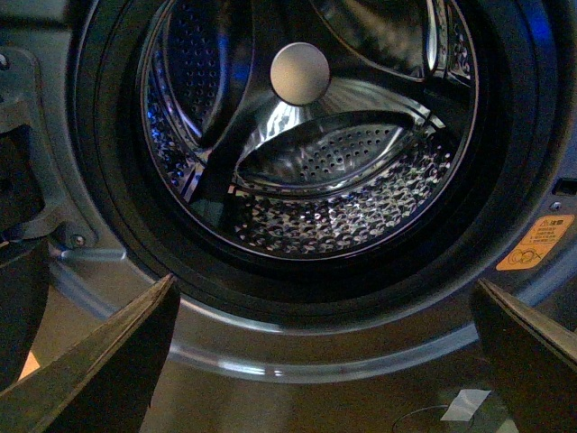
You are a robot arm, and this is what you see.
Find the distance between the drum at 325,170 and the camera. -> 75.8 centimetres
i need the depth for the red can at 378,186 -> Not in frame
Distance from camera to the point at 563,221: does it exceed 70 centimetres? -> No
Who is nearer to the camera, the point at 255,162 or the point at 437,38? -> The point at 437,38
